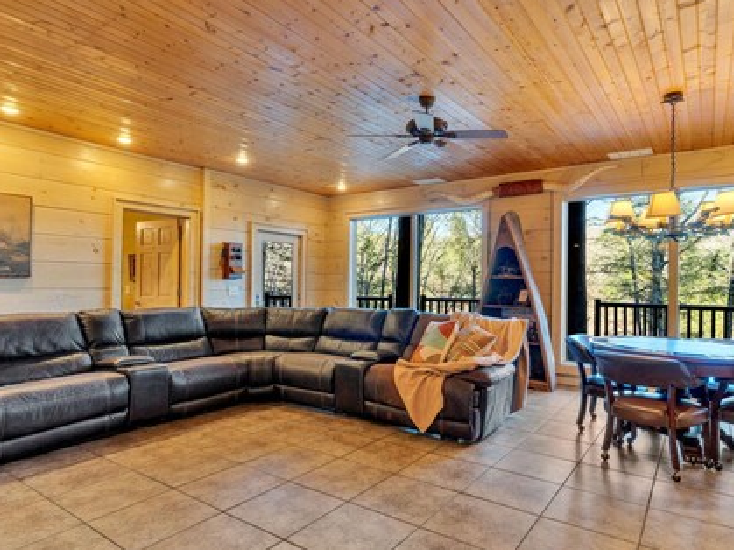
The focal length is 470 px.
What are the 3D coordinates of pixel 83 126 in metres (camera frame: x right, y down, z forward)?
(-2.74, -1.44, 4.84)

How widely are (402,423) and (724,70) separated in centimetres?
350

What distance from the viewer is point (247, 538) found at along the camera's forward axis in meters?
2.31

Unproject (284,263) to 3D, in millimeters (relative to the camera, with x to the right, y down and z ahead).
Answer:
(-1263, -178, 7566)

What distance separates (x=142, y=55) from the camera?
328 cm

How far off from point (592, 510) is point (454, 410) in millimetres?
1263

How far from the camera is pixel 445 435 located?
3.65m

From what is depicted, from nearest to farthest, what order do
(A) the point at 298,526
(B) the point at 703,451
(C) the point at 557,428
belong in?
(A) the point at 298,526
(B) the point at 703,451
(C) the point at 557,428

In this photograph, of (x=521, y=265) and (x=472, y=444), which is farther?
(x=521, y=265)

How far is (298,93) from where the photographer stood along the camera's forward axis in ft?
12.5

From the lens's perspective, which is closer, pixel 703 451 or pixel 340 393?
pixel 703 451

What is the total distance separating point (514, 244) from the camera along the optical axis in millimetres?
5644

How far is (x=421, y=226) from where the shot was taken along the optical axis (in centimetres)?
728

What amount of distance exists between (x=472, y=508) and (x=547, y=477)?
0.70 meters

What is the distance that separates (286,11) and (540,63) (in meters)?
1.68

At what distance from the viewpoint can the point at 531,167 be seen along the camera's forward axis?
18.8 feet

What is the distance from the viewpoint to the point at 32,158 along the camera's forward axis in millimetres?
4929

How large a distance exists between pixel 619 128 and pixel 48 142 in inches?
221

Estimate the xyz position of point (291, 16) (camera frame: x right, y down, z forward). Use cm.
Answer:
(-42, -147, 274)

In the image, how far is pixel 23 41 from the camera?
3.14m

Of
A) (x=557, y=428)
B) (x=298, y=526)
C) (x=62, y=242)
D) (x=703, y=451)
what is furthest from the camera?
(x=62, y=242)

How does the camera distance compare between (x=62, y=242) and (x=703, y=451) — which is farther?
(x=62, y=242)

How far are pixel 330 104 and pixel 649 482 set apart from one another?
3612mm
